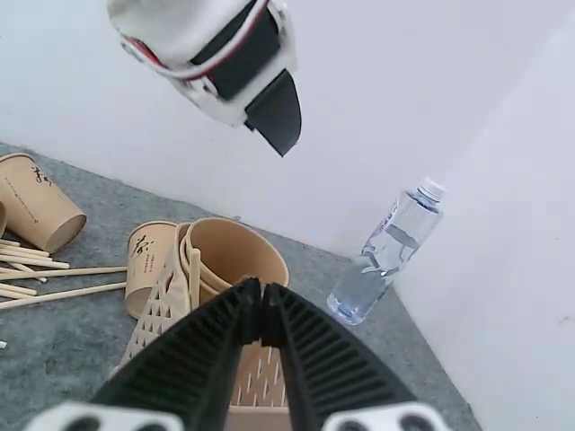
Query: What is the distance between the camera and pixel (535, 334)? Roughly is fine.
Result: 0.53 m
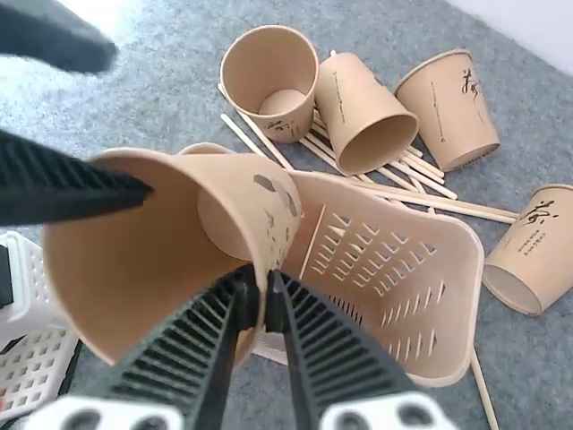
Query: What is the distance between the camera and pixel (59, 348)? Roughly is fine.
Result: 0.29 m
